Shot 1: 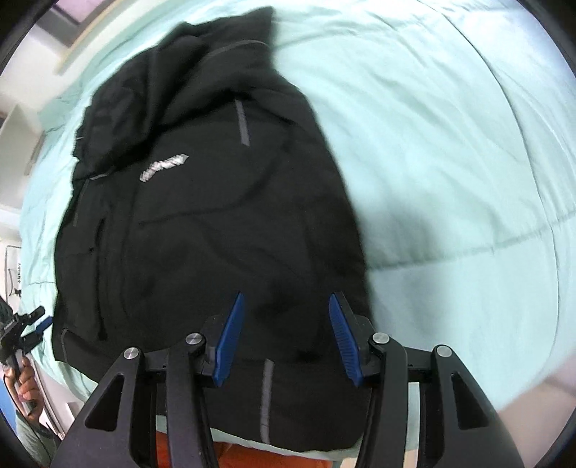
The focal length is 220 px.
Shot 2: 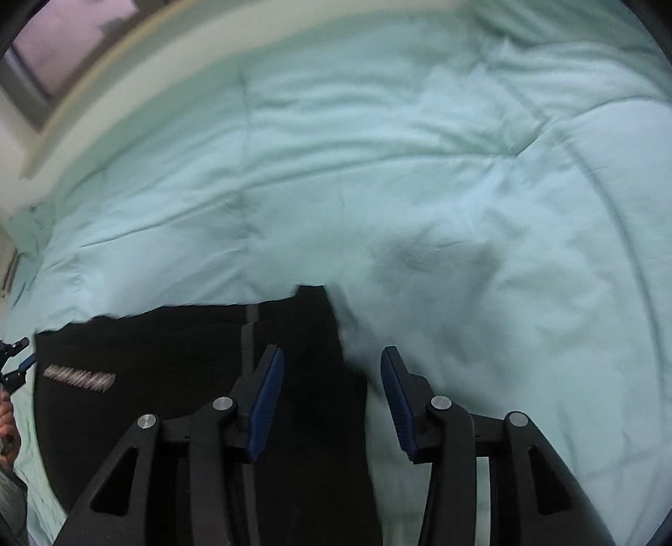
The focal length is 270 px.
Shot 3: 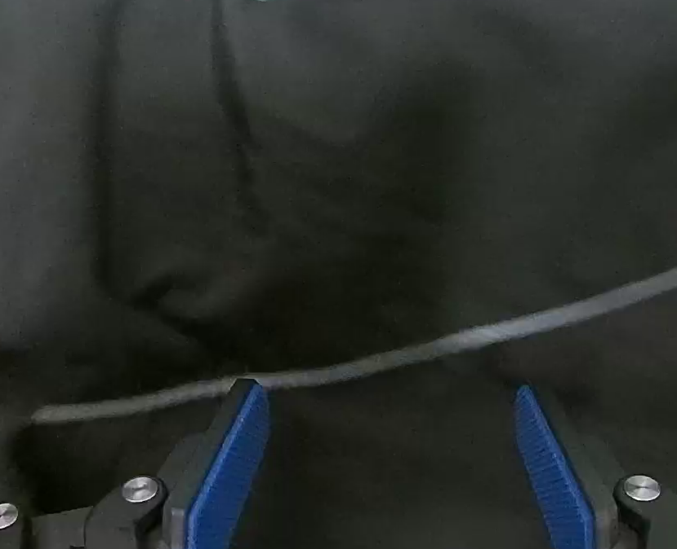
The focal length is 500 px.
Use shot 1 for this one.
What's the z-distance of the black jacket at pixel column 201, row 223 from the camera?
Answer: 19.1cm
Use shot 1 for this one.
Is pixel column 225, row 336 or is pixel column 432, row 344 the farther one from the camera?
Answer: pixel column 432, row 344
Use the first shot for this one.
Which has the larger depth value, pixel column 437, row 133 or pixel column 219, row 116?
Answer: pixel column 219, row 116
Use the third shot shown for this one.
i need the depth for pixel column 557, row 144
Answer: 13.0cm
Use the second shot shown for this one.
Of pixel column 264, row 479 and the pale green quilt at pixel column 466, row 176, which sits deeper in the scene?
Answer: the pale green quilt at pixel column 466, row 176
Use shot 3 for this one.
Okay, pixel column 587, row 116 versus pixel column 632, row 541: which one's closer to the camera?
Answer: pixel column 632, row 541
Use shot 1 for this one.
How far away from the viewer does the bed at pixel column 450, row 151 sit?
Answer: 15.8cm
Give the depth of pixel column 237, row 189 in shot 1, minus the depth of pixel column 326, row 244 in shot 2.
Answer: -3.5cm
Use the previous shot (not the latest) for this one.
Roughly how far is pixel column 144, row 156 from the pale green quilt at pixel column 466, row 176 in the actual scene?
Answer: 49.3cm
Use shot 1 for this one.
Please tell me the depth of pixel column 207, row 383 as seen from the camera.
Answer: 6.2cm
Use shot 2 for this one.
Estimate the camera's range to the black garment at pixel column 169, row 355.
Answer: 18.4cm
